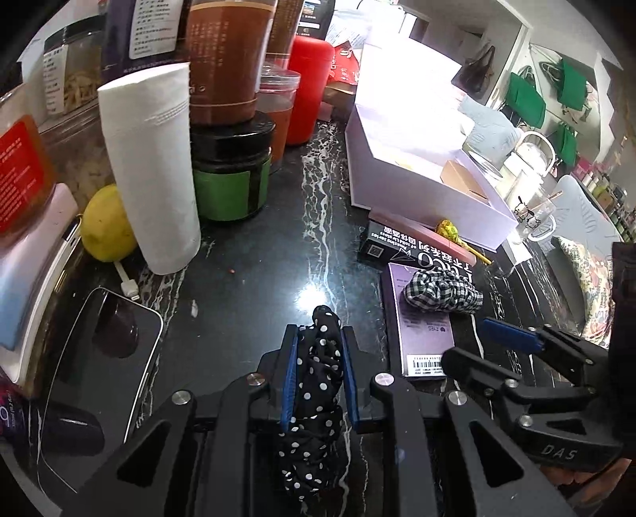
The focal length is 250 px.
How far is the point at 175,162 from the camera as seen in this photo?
10.2 centimetres

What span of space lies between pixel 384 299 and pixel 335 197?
0.397 feet

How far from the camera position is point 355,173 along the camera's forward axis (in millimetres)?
249

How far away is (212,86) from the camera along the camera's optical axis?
0.111 meters

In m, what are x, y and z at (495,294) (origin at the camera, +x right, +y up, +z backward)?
(0.205, -0.028, -0.224)

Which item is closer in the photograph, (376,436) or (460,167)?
(376,436)

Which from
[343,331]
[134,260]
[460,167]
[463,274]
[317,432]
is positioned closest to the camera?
[317,432]

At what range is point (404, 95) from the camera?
348 mm

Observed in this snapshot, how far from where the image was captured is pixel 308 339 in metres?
0.112

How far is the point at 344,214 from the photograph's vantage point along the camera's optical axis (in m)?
0.233

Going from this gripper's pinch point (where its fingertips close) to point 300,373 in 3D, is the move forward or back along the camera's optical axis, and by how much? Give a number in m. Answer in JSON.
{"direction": "back", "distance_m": 0.027}

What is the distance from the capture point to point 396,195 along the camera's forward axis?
0.747 ft

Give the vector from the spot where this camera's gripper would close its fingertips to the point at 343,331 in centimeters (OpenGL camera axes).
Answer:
(1.3, 0.6, 2.0)

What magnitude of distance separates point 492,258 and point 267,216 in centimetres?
28.5

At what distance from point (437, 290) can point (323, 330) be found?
84 millimetres

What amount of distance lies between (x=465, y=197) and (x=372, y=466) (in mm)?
256

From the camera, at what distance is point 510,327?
0.459 feet

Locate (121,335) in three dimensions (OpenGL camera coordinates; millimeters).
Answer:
(-119, -40, -110)

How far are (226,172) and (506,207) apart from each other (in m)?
0.345

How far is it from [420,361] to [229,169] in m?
0.180

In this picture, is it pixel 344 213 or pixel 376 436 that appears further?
pixel 344 213

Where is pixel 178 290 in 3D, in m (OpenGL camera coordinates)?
(-0.093, -0.014, -0.145)

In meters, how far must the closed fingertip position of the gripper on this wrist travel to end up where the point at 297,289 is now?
0.046

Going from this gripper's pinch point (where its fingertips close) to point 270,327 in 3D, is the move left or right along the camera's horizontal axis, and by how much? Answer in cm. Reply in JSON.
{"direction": "left", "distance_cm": 2.9}

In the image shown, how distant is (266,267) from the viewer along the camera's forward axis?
174 millimetres

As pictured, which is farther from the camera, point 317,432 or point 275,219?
point 275,219

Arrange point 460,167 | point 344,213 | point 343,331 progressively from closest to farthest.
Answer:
point 343,331 < point 344,213 < point 460,167
